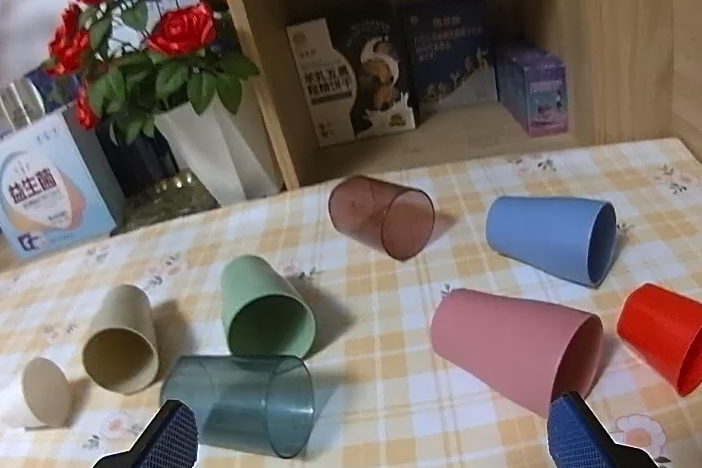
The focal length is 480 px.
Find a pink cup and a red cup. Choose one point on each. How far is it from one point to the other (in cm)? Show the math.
Pink cup: at (516, 347), depth ≈ 27.8 cm
Red cup: at (673, 337), depth ≈ 26.2 cm
Difference across the image ≈ 10.7 cm
Depth difference = 27.8 − 26.2 = 1.6 cm
Distance = √(difference across the image² + depth difference²) = √(10.7² + 1.6²) = 10.8 cm
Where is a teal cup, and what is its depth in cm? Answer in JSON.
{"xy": [241, 403], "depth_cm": 28.5}
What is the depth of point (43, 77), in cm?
68.6
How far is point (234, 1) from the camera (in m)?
0.475
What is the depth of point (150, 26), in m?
0.458
